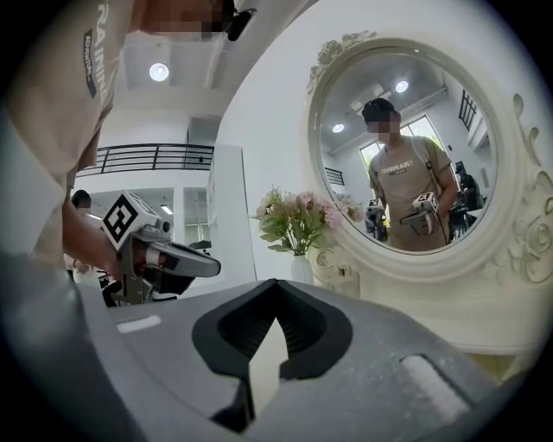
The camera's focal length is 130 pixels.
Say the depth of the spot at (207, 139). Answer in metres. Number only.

3.16

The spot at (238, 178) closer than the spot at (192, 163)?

yes

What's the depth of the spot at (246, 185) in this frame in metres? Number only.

1.05

